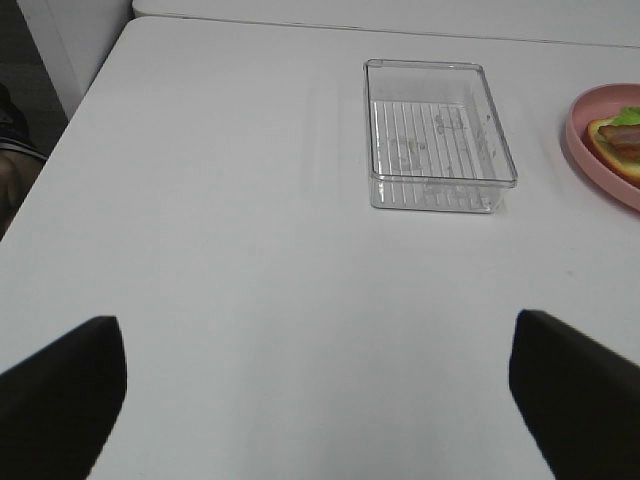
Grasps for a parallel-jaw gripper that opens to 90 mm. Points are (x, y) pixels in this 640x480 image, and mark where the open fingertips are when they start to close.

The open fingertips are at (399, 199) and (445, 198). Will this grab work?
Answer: No

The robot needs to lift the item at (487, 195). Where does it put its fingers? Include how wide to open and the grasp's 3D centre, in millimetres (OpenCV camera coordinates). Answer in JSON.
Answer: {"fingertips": [[350, 133], [381, 131]], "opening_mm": 34, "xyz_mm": [51, -92, 531]}

